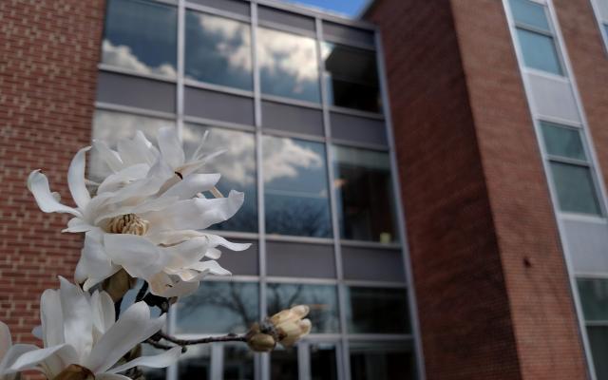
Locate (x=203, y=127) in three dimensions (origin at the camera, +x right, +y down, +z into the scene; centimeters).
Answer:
(-168, -104, 918)

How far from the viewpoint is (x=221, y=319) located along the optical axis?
8219mm

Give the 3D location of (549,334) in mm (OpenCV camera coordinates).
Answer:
(3365, 1985, 7492)

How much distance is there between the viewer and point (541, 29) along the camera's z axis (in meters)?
9.70

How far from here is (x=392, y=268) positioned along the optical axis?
9.48 meters

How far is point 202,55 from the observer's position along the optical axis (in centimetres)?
959

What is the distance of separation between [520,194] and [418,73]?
3.00 meters

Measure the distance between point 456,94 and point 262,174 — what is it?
346cm

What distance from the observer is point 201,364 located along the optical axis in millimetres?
7801

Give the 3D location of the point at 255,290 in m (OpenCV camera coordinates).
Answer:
(-0.76, 1.56, 8.49)

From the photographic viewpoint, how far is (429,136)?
30.8 ft

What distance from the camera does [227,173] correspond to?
906cm

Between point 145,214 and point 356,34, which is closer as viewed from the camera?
point 145,214

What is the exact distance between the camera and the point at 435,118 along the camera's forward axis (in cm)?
931

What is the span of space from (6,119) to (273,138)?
5.57 metres

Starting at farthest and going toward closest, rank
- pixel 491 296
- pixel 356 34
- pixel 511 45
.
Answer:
pixel 356 34 > pixel 511 45 > pixel 491 296

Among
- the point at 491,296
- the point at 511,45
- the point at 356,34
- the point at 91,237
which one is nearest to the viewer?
the point at 91,237

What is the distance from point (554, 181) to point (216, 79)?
19.1 ft

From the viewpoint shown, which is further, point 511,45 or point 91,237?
point 511,45

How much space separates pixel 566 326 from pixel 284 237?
4330 millimetres

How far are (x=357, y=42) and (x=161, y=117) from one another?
4450mm

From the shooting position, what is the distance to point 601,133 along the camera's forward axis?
9430 millimetres

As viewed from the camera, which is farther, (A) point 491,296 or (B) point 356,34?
(B) point 356,34
